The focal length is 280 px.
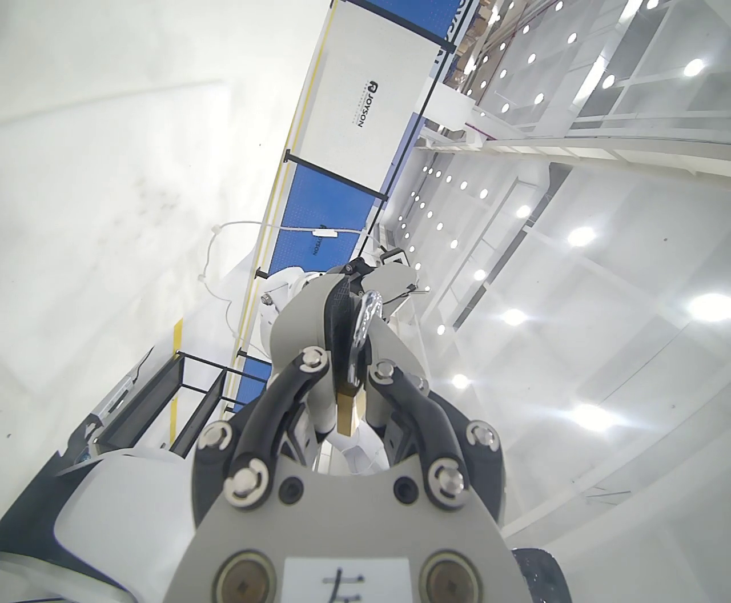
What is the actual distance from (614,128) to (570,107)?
158.9 centimetres

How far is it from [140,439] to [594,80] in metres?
11.357

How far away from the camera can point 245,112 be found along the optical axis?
1.180ft

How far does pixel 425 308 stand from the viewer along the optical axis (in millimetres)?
10984

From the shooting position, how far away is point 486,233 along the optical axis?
30.350ft

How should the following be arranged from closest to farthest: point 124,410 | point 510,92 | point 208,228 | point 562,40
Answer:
point 208,228 → point 124,410 → point 562,40 → point 510,92

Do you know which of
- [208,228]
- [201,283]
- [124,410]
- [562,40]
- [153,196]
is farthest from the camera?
[562,40]

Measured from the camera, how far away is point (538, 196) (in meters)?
7.663

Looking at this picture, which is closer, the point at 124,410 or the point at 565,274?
the point at 124,410

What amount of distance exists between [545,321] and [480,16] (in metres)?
12.076

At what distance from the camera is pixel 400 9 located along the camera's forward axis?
204.2cm

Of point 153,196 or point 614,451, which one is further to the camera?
point 614,451

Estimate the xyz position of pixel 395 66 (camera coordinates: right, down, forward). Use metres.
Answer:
(0.346, -2.023, 2.259)

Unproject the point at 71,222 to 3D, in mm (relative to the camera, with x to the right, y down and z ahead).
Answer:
(-202, -57, 181)

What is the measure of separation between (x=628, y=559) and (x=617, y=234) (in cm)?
591.2

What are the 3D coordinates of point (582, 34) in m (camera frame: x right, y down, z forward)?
(6.370, -7.478, 6.666)

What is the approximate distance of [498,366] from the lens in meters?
7.467

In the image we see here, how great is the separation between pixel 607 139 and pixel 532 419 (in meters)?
6.236

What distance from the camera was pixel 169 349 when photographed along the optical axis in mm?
2064

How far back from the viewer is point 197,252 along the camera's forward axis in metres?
0.402

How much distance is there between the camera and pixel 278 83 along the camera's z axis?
16.51 inches

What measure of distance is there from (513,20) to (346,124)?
41.511ft

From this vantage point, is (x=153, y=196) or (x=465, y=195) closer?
(x=153, y=196)
